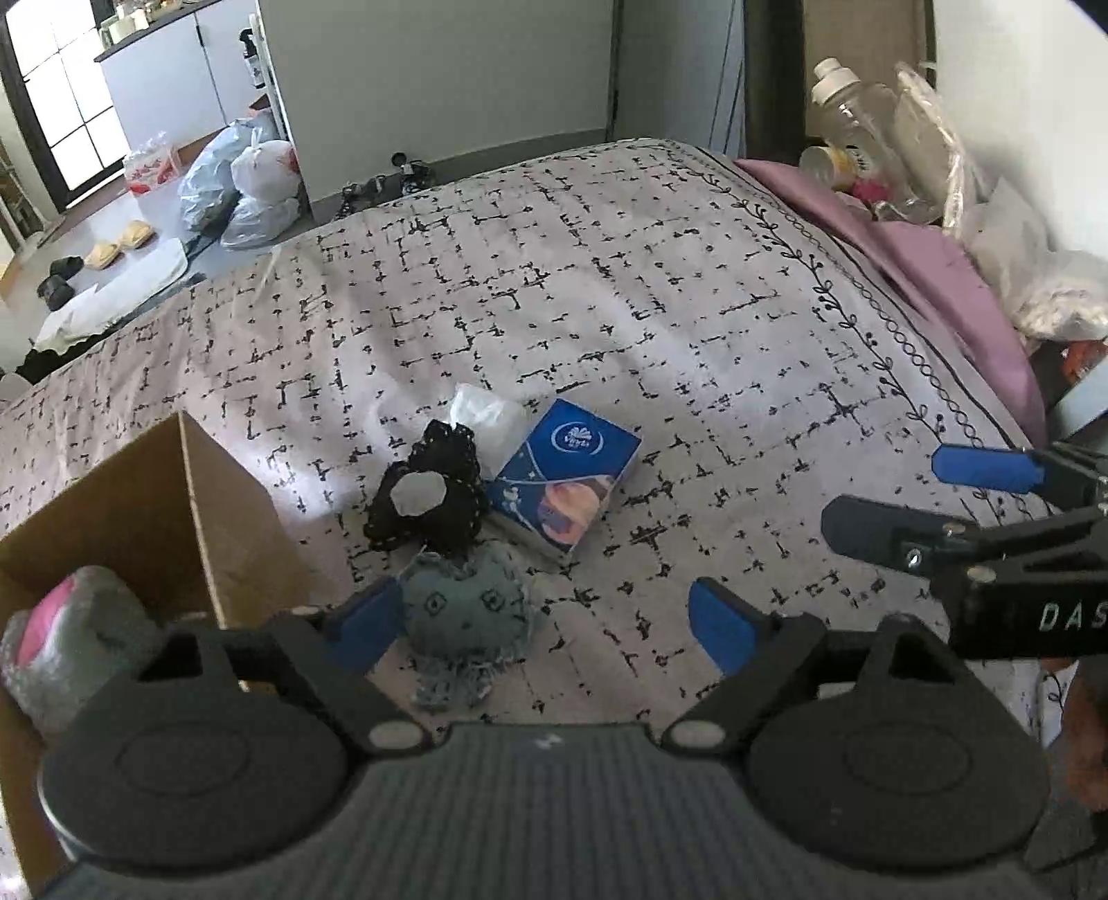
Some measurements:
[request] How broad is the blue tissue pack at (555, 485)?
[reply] Approximately 52 mm
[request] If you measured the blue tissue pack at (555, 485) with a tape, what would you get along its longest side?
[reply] Approximately 74 mm
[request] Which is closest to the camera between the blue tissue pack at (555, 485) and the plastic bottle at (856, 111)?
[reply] The blue tissue pack
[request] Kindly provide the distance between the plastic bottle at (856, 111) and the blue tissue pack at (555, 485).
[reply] Approximately 572 mm
